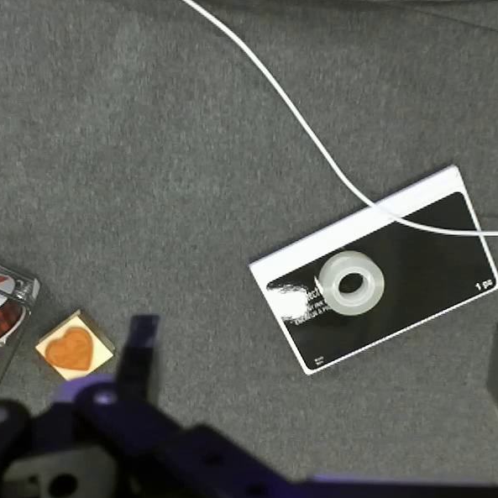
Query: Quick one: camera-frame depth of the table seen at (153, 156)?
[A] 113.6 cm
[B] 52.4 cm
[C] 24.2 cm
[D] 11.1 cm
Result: B
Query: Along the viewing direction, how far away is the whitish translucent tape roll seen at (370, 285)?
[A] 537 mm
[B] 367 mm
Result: A
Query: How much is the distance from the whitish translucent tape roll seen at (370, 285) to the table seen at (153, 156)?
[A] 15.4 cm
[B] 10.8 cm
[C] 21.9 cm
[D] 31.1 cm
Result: C
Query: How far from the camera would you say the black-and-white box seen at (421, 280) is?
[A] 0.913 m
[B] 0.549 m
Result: B
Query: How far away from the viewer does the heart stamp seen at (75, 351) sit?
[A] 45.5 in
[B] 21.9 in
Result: B
